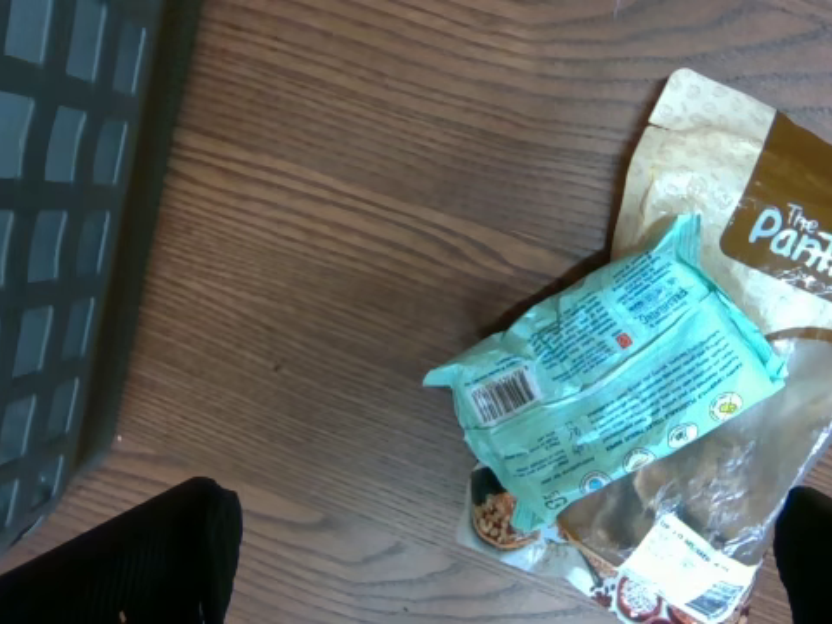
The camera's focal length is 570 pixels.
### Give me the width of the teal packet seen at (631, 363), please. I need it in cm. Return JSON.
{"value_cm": 7.3}

